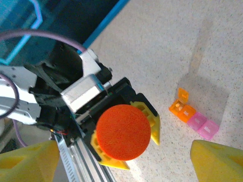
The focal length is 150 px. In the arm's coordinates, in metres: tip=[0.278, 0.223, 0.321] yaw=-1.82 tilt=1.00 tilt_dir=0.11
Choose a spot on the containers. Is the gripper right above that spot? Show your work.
Containers: at (193, 115)
Going straight down, the gripper lands at: (147, 151)
Error right in the image ≈ 0.028 m
Error up in the image ≈ 0.090 m
Image right, in the arm's axes = (cos(yaw), sin(yaw)) = (cos(-1.82), sin(-1.82)) = (-0.247, -0.969)
Image up, in the arm's axes = (-sin(yaw), cos(yaw)) = (0.969, -0.247)
Move = error right · image right + error up · image up = 0.028 · (-0.247, -0.969) + 0.090 · (0.969, -0.247) = (0.080, -0.049) m
Target = tip + move = (0.278, 0.223) + (0.080, -0.049) = (0.358, 0.174) m
Distance to move = √(0.080² + (-0.049)²) = 0.094 m
Lined up (within 0.02 m)? 0.094 ≥ 0.02, so no
